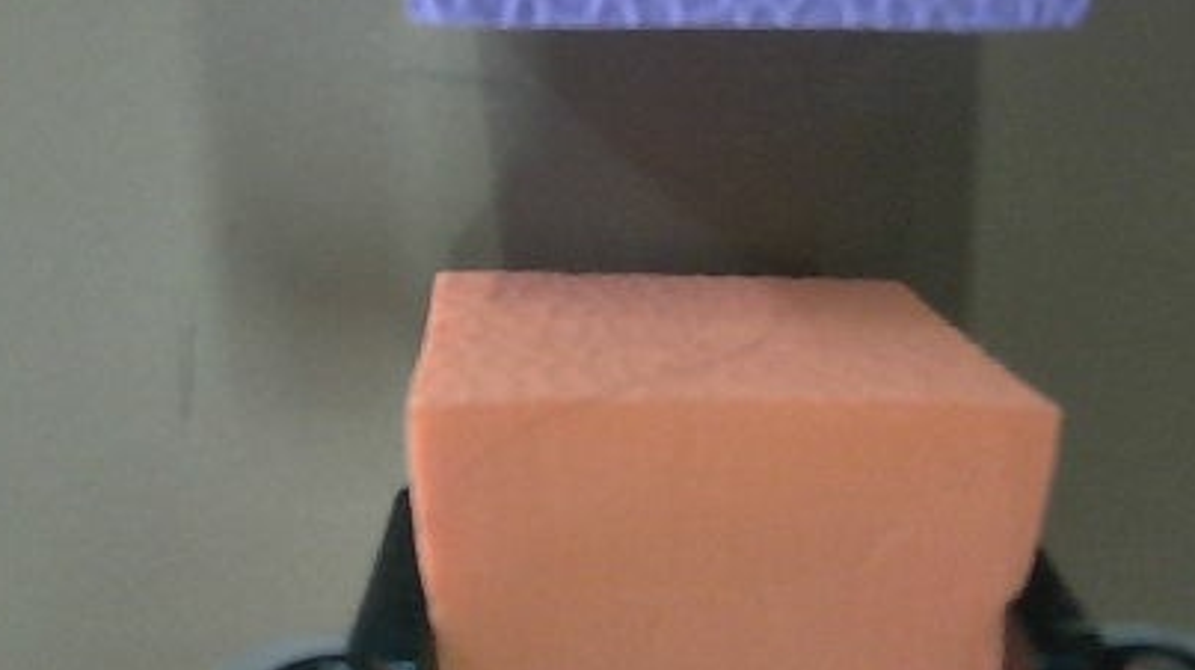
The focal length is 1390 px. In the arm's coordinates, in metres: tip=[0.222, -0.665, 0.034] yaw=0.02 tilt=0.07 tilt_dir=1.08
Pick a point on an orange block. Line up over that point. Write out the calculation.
Orange block: pixel (727, 514)
Where the gripper would land: (702, 556)
Error right in the picture ≈ 0.000 m
Error up in the picture ≈ 0.016 m
Picture right, in the arm's axes = (cos(yaw), sin(yaw)) = (cos(0.02), sin(0.02)) = (1.000, 0.020)
Picture up, in the arm's axes = (-sin(yaw), cos(yaw)) = (-0.020, 1.000)
Move = error right × picture right + error up × picture up = 0.000 × (1.000, 0.020) + 0.016 × (-0.020, 1.000) = (0.000, 0.016) m
New position = tip + move = (0.222, -0.665) + (0.000, 0.016) = (0.222, -0.649) m
Length of the move = √(0.000² + 0.016²) = 0.016 m
Lined up already (within 0.02 m)? 0.016 < 0.02, so yes
